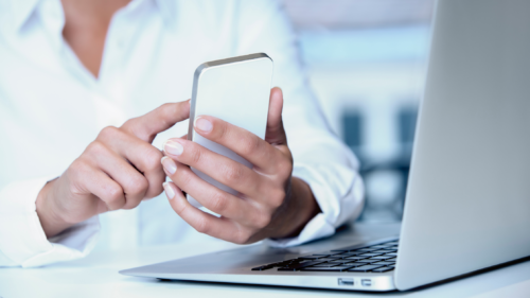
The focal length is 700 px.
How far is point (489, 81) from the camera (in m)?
0.45
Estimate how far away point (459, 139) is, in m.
0.44
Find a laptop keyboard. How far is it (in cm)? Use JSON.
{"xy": [342, 260], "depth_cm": 54.0}
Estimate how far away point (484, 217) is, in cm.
47.6
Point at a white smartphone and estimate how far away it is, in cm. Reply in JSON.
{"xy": [231, 102], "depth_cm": 55.2}
